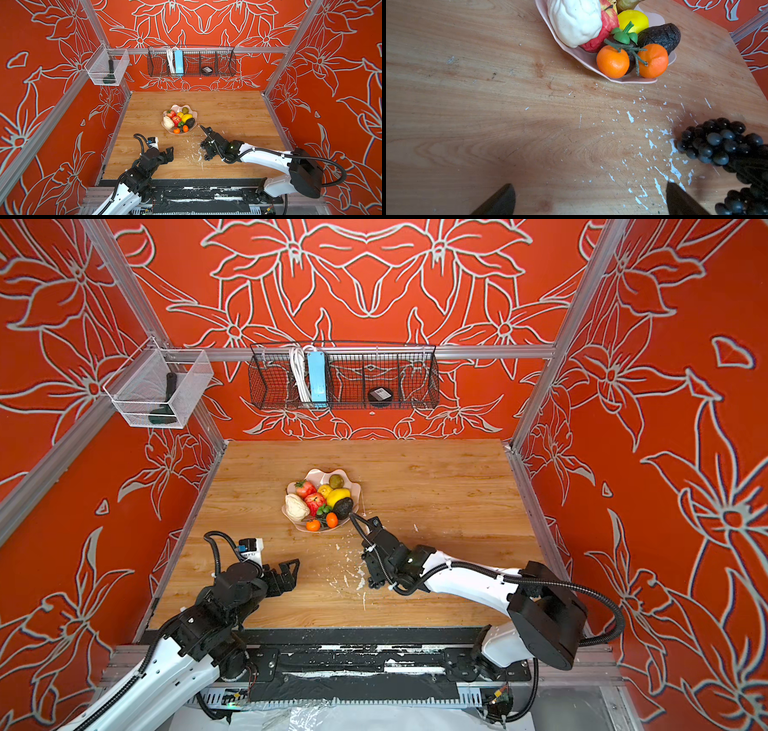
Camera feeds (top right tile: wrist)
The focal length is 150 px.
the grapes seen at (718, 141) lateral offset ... 19.5 centimeters to the right
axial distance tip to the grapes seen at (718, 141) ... 11.9 centimeters
